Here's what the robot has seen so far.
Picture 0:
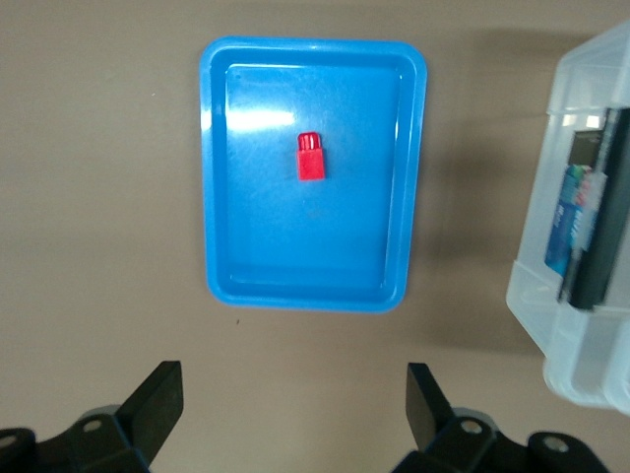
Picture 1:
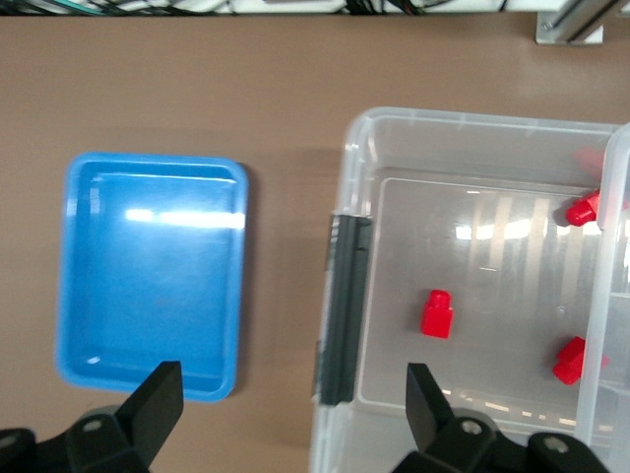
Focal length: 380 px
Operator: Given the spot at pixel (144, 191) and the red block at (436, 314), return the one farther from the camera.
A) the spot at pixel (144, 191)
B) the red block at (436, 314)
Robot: A) the spot at pixel (144, 191)
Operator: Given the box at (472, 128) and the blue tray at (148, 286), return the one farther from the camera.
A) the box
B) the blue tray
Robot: B) the blue tray
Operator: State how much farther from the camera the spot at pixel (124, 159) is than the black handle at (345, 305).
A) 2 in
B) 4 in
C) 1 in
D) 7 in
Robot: D) 7 in
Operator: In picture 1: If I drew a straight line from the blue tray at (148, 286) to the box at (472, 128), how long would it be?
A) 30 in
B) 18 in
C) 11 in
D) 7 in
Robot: B) 18 in
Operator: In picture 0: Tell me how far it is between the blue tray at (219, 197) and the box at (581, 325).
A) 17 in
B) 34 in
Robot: A) 17 in
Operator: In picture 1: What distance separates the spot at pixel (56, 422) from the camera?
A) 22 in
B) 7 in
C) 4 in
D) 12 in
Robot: A) 22 in
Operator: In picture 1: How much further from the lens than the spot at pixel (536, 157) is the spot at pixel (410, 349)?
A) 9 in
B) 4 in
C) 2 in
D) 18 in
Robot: B) 4 in
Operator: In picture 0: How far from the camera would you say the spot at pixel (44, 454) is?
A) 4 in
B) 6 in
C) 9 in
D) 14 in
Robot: A) 4 in
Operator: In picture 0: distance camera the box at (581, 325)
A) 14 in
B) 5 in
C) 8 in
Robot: A) 14 in
